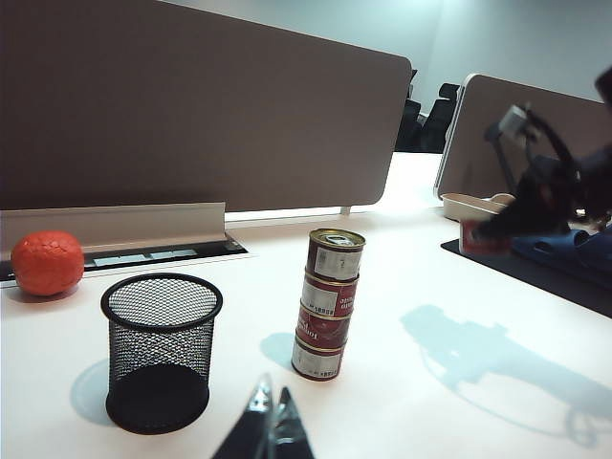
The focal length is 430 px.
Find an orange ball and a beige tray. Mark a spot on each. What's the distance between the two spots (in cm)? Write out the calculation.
Orange ball: at (47, 260), depth ≈ 46.1 cm
Beige tray: at (473, 203), depth ≈ 111.5 cm
Difference in the image plane ≈ 69.8 cm
Depth difference = 111.5 − 46.1 = 65.4 cm
Total distance = √(difference in the image plane² + depth difference²) = √(69.8² + 65.4²) = 95.7 cm
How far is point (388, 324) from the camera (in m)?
0.55
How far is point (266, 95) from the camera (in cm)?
74.2
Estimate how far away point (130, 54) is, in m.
0.60
